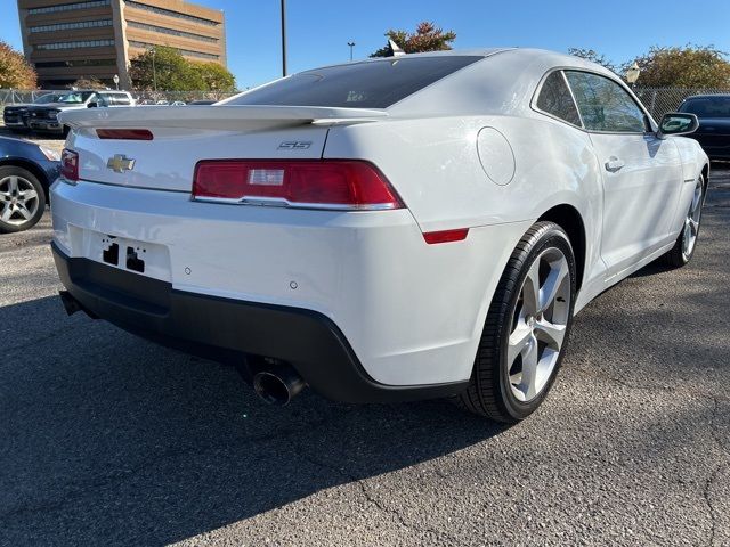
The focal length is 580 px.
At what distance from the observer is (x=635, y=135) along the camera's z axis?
11.1 ft

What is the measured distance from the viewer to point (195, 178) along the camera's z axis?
194 cm

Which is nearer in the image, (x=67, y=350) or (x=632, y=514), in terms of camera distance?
(x=632, y=514)

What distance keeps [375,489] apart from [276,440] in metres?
0.50

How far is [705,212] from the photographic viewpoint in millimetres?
7551

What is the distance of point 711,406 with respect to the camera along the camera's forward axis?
257 cm

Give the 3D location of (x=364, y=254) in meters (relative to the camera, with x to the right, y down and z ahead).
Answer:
(0.00, -0.05, 1.71)

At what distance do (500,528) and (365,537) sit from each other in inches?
16.8

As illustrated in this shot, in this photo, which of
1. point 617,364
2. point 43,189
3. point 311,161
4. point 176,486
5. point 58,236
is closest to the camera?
point 311,161

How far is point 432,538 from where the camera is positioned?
1.81 metres

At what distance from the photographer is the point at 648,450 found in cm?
223

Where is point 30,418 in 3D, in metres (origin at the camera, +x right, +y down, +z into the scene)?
(-1.44, 0.62, 2.51)

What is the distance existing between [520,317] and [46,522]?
1.84 meters

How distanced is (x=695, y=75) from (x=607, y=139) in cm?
2849

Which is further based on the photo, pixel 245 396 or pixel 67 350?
pixel 67 350

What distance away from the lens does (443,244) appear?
1861 mm

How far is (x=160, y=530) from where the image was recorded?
185 cm

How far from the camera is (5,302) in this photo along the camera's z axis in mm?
3938

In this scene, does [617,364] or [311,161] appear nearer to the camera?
[311,161]

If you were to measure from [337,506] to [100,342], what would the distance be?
1975 millimetres

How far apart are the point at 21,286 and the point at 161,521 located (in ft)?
10.3

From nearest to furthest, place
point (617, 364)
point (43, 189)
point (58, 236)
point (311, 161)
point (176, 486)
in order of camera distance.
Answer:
point (311, 161), point (176, 486), point (58, 236), point (617, 364), point (43, 189)

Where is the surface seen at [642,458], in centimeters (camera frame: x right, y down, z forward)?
(104, 69, 218)
